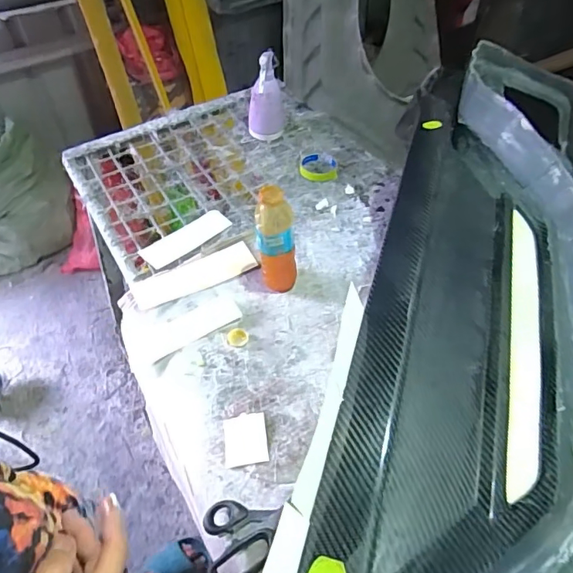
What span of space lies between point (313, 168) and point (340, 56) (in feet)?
3.418

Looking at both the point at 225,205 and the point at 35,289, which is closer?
the point at 225,205

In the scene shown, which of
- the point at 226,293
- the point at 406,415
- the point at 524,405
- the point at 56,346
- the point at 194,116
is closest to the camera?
the point at 406,415

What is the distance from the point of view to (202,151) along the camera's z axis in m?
1.141

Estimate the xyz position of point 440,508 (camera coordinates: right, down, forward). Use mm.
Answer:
(113, 164, 376)

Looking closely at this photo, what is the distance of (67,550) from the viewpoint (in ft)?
1.121

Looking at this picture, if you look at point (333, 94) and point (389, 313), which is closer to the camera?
point (389, 313)

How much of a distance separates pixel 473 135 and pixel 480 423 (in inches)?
16.11

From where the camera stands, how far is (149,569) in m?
1.205

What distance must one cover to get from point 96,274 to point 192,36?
3.285ft

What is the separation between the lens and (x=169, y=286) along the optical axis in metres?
0.872

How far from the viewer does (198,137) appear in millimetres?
1176

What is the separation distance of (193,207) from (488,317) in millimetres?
700

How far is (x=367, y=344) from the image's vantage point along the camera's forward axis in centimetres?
43.1

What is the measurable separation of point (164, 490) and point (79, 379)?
1.676 feet

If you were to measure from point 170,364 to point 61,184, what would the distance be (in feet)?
4.915

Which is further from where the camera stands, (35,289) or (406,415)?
(35,289)

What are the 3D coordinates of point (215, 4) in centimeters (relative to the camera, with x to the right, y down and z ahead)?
(-26.2, -104.3, 176.3)

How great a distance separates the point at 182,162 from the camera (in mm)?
1114

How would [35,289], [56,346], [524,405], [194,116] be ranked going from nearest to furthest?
[524,405], [194,116], [56,346], [35,289]

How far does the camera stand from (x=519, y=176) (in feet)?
1.992

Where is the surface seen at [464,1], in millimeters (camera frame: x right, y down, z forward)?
(885, -1424, 2457)

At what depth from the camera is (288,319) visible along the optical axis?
2.729ft
